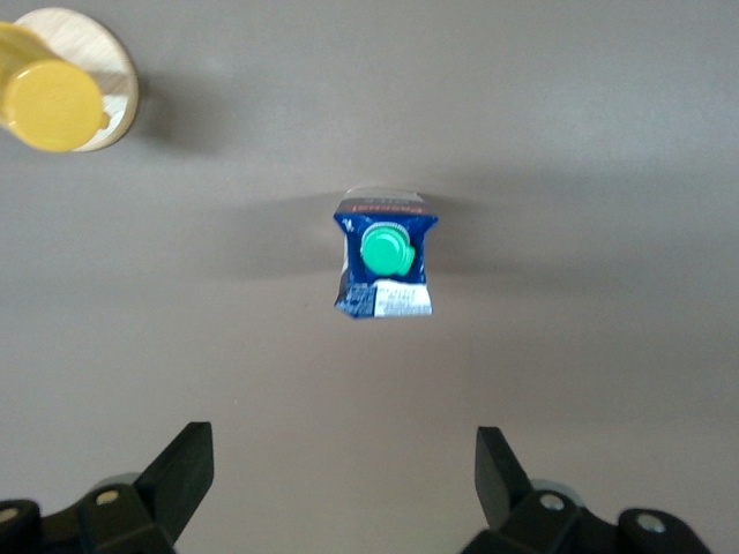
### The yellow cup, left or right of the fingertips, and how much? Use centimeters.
Left by 22.0cm.

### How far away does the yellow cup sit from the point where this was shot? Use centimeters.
Around 31.5cm.

